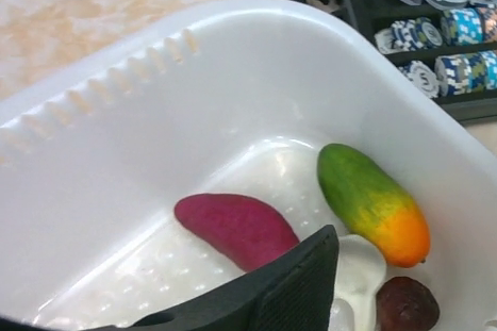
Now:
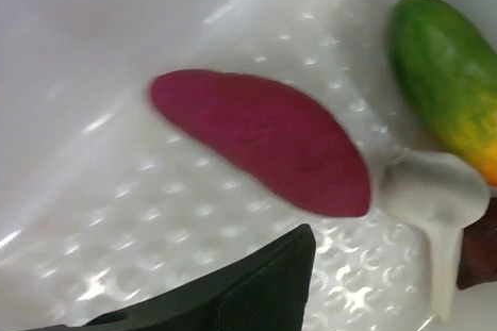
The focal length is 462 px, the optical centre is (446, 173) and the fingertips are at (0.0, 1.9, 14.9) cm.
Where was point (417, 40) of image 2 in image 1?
[331, 166]
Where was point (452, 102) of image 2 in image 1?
[353, 200]
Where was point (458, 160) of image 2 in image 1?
[360, 237]
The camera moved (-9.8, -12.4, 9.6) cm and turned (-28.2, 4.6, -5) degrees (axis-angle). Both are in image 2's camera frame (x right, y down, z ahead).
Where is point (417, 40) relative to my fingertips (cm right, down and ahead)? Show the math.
Match in image 1: (331, 166)
Lens distortion: small
Without the rotation = (331, 166) rotated by (28.2, -4.6, 5) degrees = (281, -102)
Parallax in y = -102 - 40 = -142 px
Pixels from centre = -102 - 173 = -275 px
Depth = (focal length · move down - pixels from centre · move ahead) / parallax = (462 · (-12.4) - (-275) · 9.6) / (-142) = (-5728.8 - (-2640)) / (-142) = -3088.8 / (-142) = 21.8 cm
Right of the camera = (x - centre x) · depth / focal length = (417 - 446) · 21.8 / 462 = -1.4 cm
Down from the camera = (y - centre y) · depth / focal length = (40 - 173) · 21.8 / 462 = -6.3 cm
Offset = (right, down, depth) - fingertips = (-1.4, -6.3, 21.8) - (0.0, 1.9, 14.9) = (-1.4, -8.2, 6.9) cm
Between the fingers? no
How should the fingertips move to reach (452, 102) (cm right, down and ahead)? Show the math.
Match in image 1: (353, 200)
Lens distortion: small
Without the rotation = (353, 200) rotated by (28.2, -4.6, 5) degrees = (309, -55)
Parallax in y = -55 - 102 = -157 px
Pixels from centre = -55 - 173 = -228 px
Depth = (focal length · move down - pixels from centre · move ahead) / parallax = (462 · (-12.4) - (-228) · 9.6) / (-157) = (-5728.8 - (-2188.8)) / (-157) = -3540 / (-157) = 22.5 cm
Right of the camera = (x - centre x) · depth / focal length = (452 - 446) · 22.5 / 462 = 0.3 cm
Down from the camera = (y - centre y) · depth / focal length = (102 - 173) · 22.5 / 462 = -3.5 cm
Offset = (right, down, depth) - fingertips = (0.3, -3.5, 22.5) - (0.0, 1.9, 14.9) = (0.3, -5.4, 7.6) cm
Between the fingers? no
